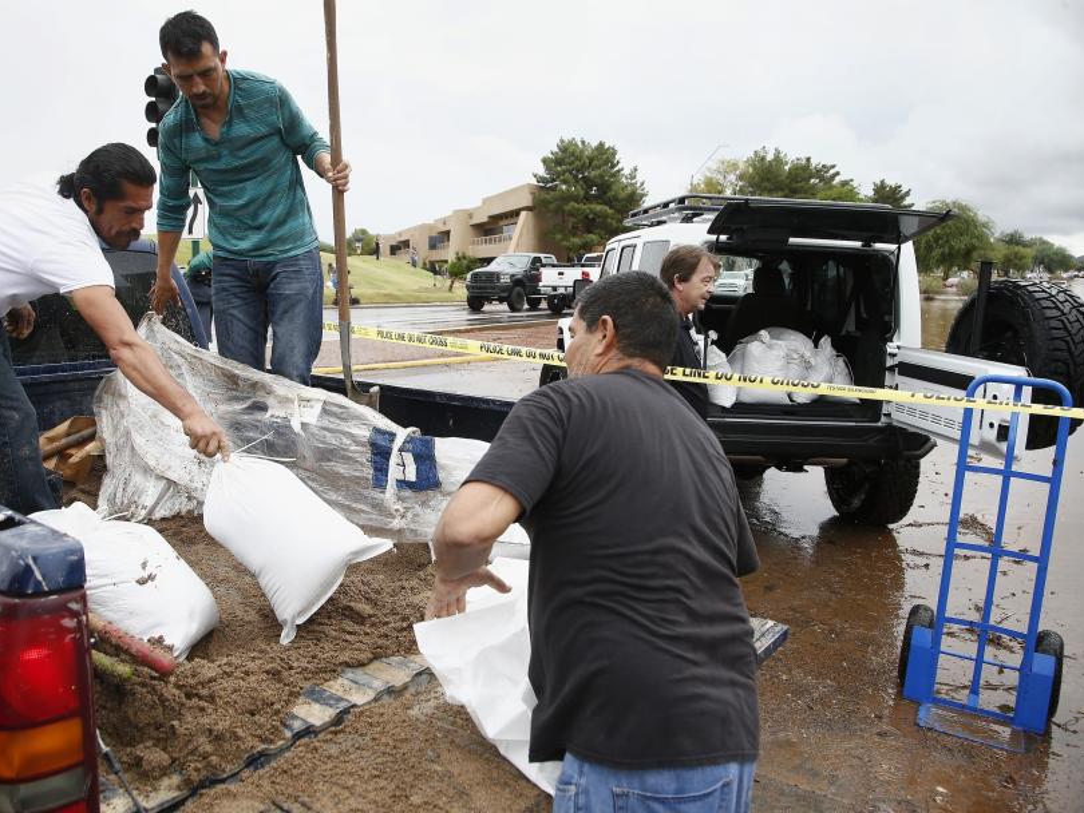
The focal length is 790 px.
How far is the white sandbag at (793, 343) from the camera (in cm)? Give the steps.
Opposite edges: (764, 330), (814, 345)
Physical size ≈ 35.3 cm
Size in the image = √((814 - 764)² + (345 - 330)²) = 52 px
Depth = focal length · physical size / size in the image = 790 · 35.3 / 52 = 536.3 cm
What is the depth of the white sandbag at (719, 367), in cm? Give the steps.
Opposite edges: (714, 344), (726, 408)
Physical size ≈ 37.1 cm
Size in the image = √((726 - 714)² + (408 - 344)²) = 65 px
Depth = focal length · physical size / size in the image = 790 · 37.1 / 65 = 450.9 cm
